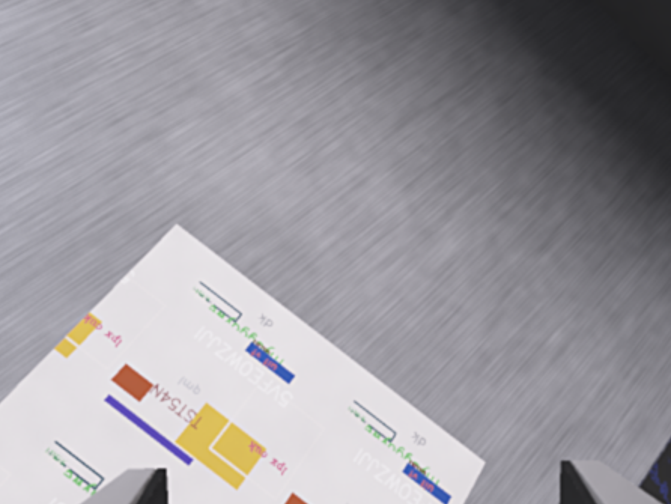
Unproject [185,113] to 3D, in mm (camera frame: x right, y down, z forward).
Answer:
(-87, -80, 442)

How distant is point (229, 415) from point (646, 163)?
34.6cm

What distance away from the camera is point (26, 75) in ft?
1.389

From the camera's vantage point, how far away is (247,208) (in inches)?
16.88

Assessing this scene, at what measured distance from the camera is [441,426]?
0.409m

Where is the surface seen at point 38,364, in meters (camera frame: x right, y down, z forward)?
(-0.139, 0.053, 0.365)

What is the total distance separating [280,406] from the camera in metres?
0.389

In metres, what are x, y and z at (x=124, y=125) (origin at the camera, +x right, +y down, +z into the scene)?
(-0.118, -0.071, 0.428)

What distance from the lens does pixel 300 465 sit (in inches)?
14.96

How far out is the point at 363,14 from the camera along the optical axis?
0.512 meters

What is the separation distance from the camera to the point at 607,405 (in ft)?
1.453

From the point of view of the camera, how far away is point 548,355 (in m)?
0.445

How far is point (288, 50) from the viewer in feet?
1.580
